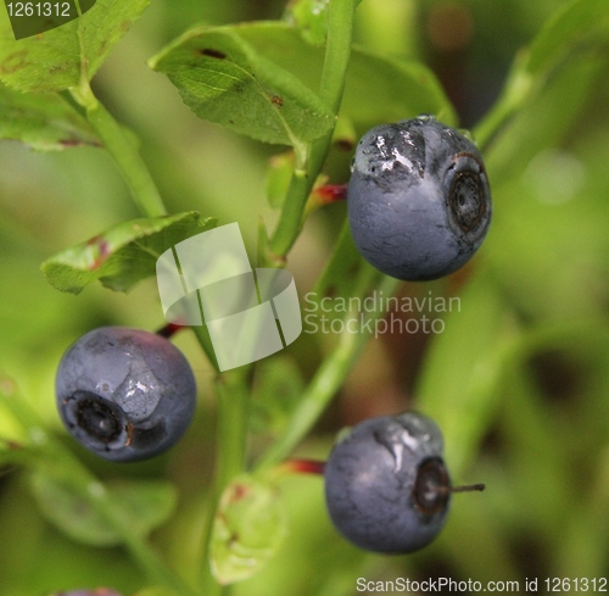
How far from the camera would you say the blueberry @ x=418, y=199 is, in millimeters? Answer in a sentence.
Looking through the camera, the blueberry @ x=418, y=199 is about 56 mm away.
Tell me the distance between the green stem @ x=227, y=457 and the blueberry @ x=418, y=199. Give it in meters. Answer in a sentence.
The Euclidean distance from the green stem @ x=227, y=457 to the blueberry @ x=418, y=199 measures 0.019 m.
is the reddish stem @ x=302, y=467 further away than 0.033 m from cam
yes
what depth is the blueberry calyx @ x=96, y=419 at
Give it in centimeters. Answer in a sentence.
The distance between the lens and the blueberry calyx @ x=96, y=419 is 6.2 cm.
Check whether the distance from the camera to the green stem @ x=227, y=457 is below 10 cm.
yes
